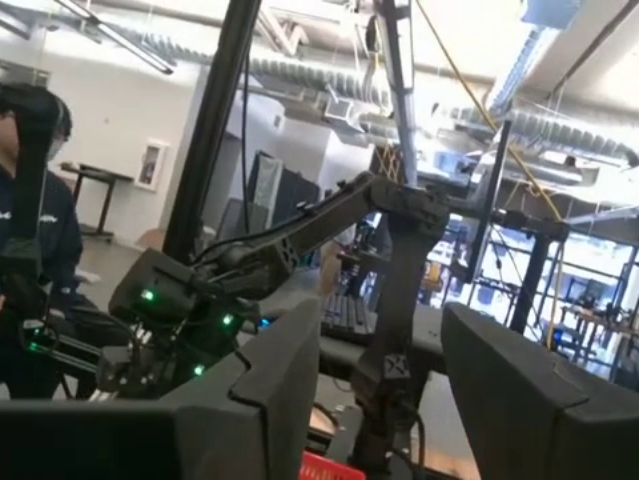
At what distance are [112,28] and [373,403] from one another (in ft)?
16.281

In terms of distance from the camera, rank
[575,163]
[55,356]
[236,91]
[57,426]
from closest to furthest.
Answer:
[57,426]
[236,91]
[55,356]
[575,163]

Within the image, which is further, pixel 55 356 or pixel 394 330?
pixel 55 356

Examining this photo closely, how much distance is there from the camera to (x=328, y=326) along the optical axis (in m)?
1.062

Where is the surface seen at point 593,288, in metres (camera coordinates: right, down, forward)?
(2.970, 0.528, 4.448)

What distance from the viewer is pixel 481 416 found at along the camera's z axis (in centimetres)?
8.3

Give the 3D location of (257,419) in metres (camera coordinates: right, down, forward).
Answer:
(-0.009, 0.026, 0.062)

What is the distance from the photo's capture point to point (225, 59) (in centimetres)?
62.3

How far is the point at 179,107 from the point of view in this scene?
484.1 cm

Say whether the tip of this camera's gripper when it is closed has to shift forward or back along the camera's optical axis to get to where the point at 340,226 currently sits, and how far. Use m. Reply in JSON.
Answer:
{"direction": "forward", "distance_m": 0.404}

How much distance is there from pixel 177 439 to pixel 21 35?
601.5 centimetres

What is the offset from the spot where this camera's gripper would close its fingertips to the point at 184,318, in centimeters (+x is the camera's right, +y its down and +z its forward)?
(-15.2, 5.9, 33.2)

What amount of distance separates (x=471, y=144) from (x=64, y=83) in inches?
176.55

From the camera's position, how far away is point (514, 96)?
12.716 feet

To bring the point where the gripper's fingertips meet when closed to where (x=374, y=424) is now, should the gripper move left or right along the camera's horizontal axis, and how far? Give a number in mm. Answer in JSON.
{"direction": "right", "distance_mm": 60}

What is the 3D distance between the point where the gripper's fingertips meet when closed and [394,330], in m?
0.492

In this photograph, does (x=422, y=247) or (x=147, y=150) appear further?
(x=147, y=150)

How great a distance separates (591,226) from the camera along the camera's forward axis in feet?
14.741

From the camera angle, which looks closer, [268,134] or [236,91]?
[236,91]

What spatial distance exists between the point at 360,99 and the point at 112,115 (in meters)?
2.702

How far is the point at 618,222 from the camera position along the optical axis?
4.436 metres

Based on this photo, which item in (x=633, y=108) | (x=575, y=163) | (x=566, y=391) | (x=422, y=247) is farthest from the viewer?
(x=575, y=163)

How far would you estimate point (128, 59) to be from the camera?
4.825 m

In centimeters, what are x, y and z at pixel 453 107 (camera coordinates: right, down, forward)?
(137.3, -135.4, 432.1)

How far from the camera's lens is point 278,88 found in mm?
4731

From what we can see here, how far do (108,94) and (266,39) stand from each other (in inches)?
75.52

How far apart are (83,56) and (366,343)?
16.778ft
